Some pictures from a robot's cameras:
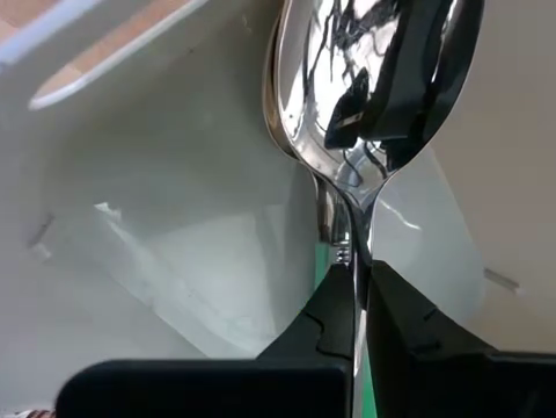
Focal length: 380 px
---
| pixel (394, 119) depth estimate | 9.9 cm |
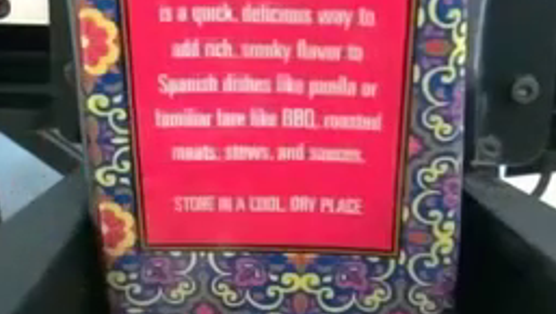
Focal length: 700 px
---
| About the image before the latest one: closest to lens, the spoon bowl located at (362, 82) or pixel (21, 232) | the spoon bowl located at (362, 82) |
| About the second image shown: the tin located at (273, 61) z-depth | 7.4 cm |
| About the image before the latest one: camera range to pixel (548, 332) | 15.2 cm |
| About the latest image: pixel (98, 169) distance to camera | 7.9 cm |
